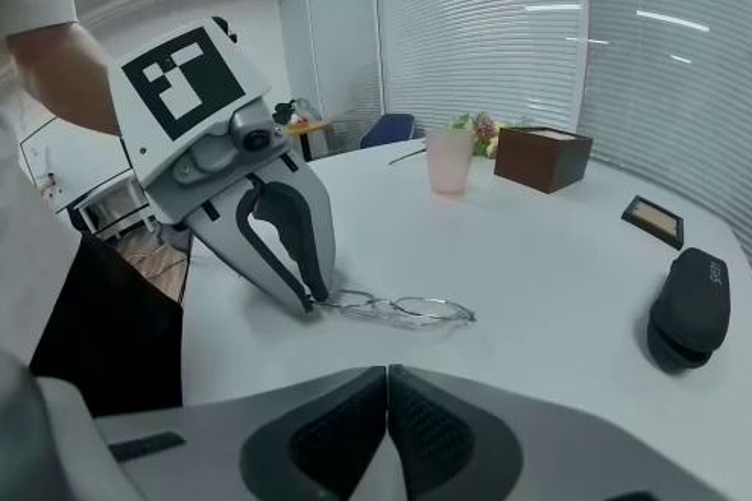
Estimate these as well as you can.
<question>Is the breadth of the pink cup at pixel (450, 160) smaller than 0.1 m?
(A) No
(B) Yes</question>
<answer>B</answer>
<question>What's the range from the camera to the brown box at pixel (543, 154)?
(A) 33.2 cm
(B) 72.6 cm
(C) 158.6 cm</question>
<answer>A</answer>
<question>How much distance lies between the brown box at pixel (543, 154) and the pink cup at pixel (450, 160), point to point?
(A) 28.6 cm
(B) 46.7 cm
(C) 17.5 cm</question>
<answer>C</answer>
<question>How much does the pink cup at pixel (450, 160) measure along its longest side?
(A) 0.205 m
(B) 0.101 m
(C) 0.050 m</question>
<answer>B</answer>
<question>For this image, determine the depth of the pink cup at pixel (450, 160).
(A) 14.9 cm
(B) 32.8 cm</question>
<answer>B</answer>
